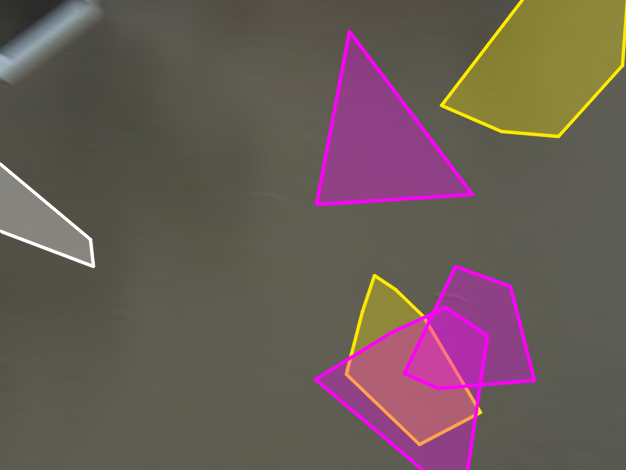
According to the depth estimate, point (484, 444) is 0.418 m from the camera.
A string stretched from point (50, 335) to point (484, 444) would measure 0.183 m.
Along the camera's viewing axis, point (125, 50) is 0.466 m out.
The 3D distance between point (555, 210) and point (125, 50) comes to 0.202 m.
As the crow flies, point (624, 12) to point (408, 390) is 0.198 m.
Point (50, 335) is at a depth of 0.436 m.
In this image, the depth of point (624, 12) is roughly 0.461 m.
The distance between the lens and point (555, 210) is 0.440 m.
